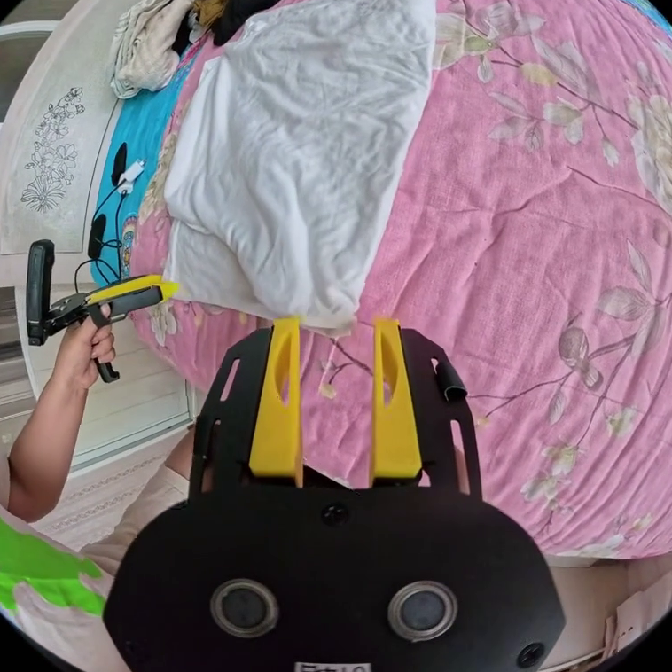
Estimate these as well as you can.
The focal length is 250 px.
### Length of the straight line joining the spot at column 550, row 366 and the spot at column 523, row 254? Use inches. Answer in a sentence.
The distance of the spot at column 550, row 366 from the spot at column 523, row 254 is about 3.2 in.

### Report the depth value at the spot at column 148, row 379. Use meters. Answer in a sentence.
The spot at column 148, row 379 sits 1.177 m from the camera.

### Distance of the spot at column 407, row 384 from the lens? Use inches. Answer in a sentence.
Along the camera's viewing axis, the spot at column 407, row 384 is 3.2 in out.

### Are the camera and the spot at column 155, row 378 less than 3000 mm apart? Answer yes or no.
yes

